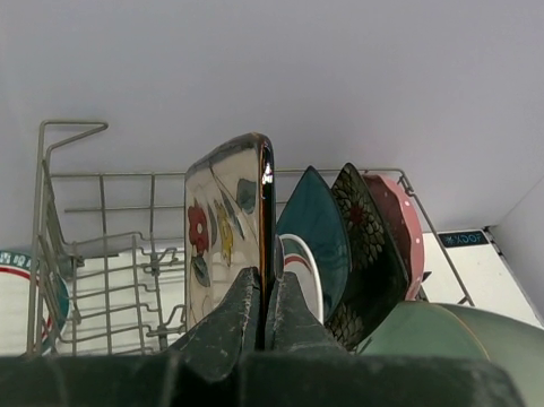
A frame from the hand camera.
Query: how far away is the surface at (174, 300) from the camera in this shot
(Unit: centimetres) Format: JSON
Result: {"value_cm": 62}
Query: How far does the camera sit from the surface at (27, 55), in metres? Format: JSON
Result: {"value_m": 0.41}
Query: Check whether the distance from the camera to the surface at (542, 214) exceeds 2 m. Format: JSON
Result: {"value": false}
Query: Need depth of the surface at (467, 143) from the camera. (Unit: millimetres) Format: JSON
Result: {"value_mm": 670}
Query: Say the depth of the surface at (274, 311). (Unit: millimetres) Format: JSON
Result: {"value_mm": 101}
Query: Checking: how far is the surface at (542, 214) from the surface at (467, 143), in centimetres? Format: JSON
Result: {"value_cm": 26}
